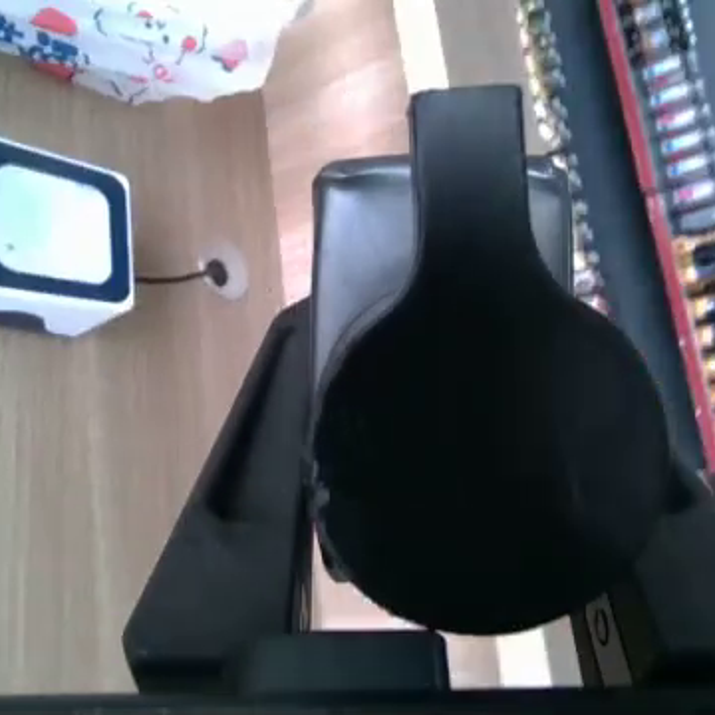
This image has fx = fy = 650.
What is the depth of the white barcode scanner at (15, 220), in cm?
36.9
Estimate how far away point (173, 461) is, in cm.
48.4
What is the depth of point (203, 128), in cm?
59.1
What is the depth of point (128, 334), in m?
0.47
